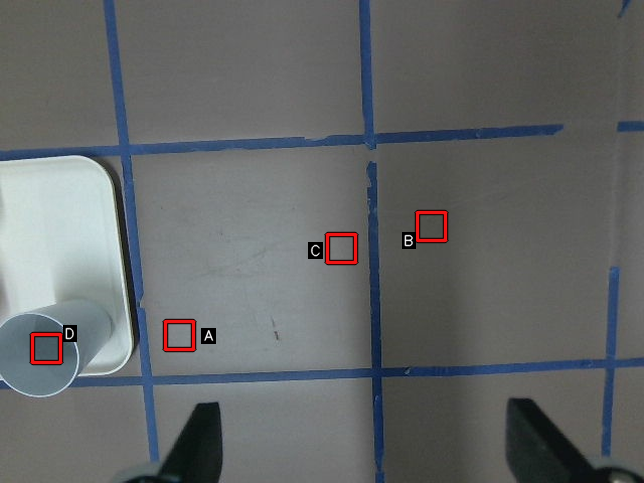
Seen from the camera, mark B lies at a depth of 46.4 cm.
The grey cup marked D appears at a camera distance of 45.5 cm.
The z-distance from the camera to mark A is 48.5 cm.
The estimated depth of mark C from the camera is 46.8 cm.
